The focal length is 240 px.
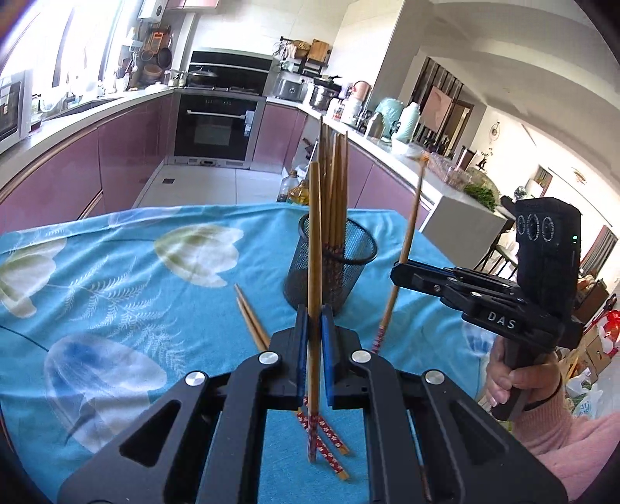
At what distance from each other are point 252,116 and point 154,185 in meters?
1.063

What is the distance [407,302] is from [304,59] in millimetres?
2752

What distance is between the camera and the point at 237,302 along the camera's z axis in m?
0.249

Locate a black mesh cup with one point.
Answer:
(351, 264)

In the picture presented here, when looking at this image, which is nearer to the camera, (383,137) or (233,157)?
(383,137)

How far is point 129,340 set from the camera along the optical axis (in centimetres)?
16.5

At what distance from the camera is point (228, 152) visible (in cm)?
209.9

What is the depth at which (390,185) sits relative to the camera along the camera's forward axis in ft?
2.896

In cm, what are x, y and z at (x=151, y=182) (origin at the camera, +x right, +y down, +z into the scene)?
(-135.7, -57.3, 162.6)

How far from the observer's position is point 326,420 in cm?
17.3

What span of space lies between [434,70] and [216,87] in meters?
3.042

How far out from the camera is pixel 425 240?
0.515 m

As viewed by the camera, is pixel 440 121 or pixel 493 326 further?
pixel 440 121

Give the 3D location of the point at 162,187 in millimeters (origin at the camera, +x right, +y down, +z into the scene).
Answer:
(-1219, -506, 1615)

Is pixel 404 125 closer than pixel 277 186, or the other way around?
pixel 404 125

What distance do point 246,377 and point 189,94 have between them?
2337mm

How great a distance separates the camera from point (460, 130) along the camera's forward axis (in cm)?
336.3

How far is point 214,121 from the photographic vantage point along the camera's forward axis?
1.835 meters

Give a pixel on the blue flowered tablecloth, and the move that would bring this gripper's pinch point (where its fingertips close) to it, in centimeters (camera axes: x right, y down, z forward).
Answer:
(116,271), offset (-23.2, -0.8, 8.2)
